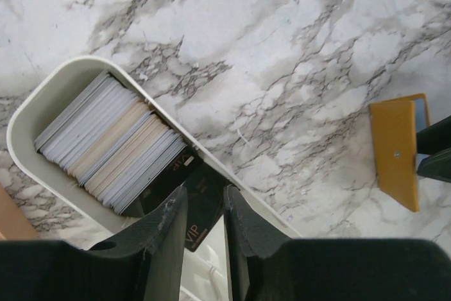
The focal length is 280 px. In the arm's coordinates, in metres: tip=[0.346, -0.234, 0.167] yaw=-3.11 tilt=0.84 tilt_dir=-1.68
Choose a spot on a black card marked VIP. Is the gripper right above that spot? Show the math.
Black card marked VIP: at (199, 221)
Spot straight below the gripper: (190, 170)
Error right in the picture ~ 0.009 m
Error up in the picture ~ -0.055 m
Picture right, in the arm's axes = (cos(yaw), sin(yaw)) = (cos(-3.11), sin(-3.11)) = (-1.000, -0.032)
Picture up, in the arm's axes = (-sin(yaw), cos(yaw)) = (0.032, -1.000)
Move = error right * picture right + error up * picture up = 0.009 * (-1.000, -0.032) + (-0.055) * (0.032, -1.000) = (-0.011, 0.055) m
Target = tip + move = (0.346, -0.234) + (-0.011, 0.055) = (0.335, -0.179) m
Length of the move = sqrt((-0.011)**2 + 0.055**2) = 0.056 m
Lined up (within 0.02 m)? 0.056 >= 0.02, so no
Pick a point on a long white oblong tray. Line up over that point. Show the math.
Long white oblong tray: at (84, 63)
Spot straight below the gripper: (190, 170)
Error right in the picture ~ -0.082 m
Error up in the picture ~ 0.086 m
Picture right, in the arm's axes = (cos(yaw), sin(yaw)) = (cos(-3.11), sin(-3.11)) = (-1.000, -0.032)
Picture up, in the arm's axes = (-sin(yaw), cos(yaw)) = (0.032, -1.000)
Move = error right * picture right + error up * picture up = -0.082 * (-1.000, -0.032) + 0.086 * (0.032, -1.000) = (0.085, -0.083) m
Target = tip + move = (0.346, -0.234) + (0.085, -0.083) = (0.431, -0.317) m
Length of the move = sqrt(0.085**2 + (-0.083)**2) = 0.119 m
Lined up to begin with (within 0.02 m)? 0.119 >= 0.02, so no
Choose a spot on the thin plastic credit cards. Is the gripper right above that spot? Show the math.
Thin plastic credit cards: at (113, 151)
Spot straight below the gripper: (190, 170)
Error right in the picture ~ -0.067 m
Error up in the picture ~ 0.020 m
Picture right, in the arm's axes = (cos(yaw), sin(yaw)) = (cos(-3.11), sin(-3.11)) = (-1.000, -0.032)
Picture up, in the arm's axes = (-sin(yaw), cos(yaw)) = (0.032, -1.000)
Move = error right * picture right + error up * picture up = -0.067 * (-1.000, -0.032) + 0.020 * (0.032, -1.000) = (0.068, -0.018) m
Target = tip + move = (0.346, -0.234) + (0.068, -0.018) = (0.414, -0.252) m
Length of the move = sqrt(0.068**2 + (-0.018)**2) = 0.070 m
Lined up (within 0.02 m)? 0.070 >= 0.02, so no
